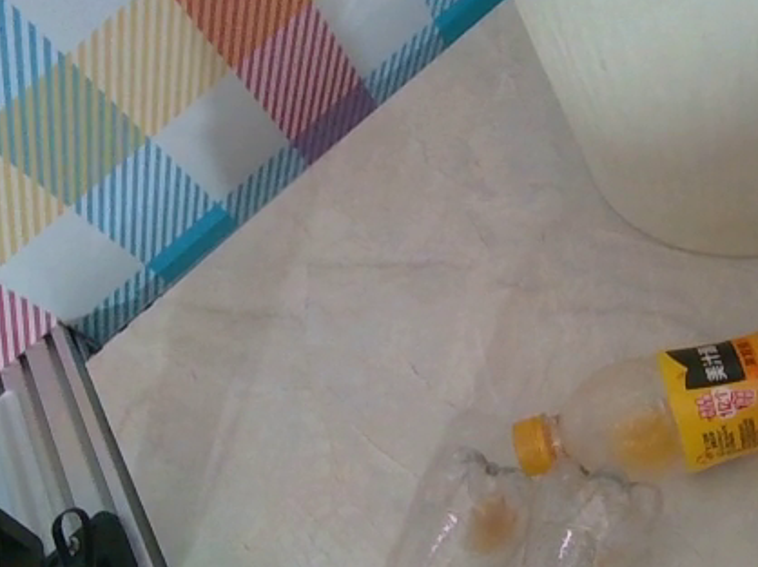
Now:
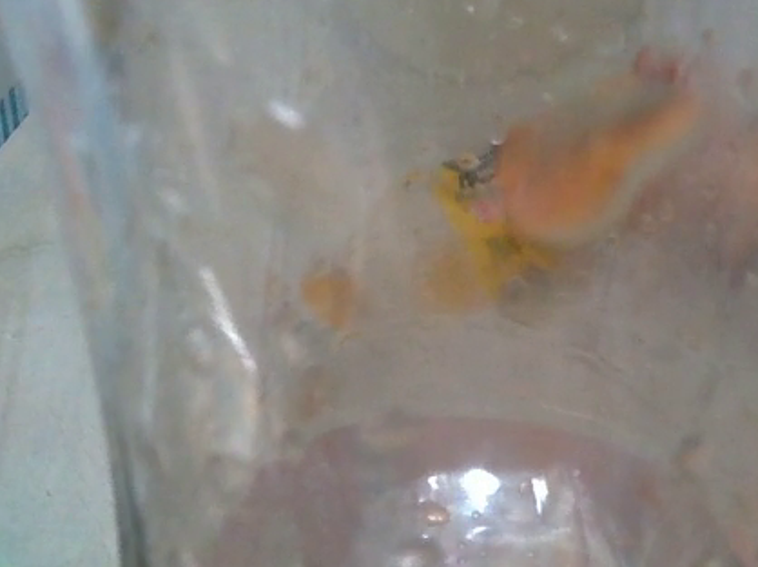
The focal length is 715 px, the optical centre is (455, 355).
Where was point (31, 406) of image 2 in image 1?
[243, 463]
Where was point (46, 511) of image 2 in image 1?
[242, 563]
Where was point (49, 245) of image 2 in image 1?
[279, 320]
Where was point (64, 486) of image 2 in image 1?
[261, 544]
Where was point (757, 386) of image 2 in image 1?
out of view
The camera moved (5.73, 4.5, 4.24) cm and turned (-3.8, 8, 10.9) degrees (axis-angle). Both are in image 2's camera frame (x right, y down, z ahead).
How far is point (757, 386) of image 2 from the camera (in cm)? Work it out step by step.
In image 1: out of view, so can't triangulate
Depth ~ 19.7 cm
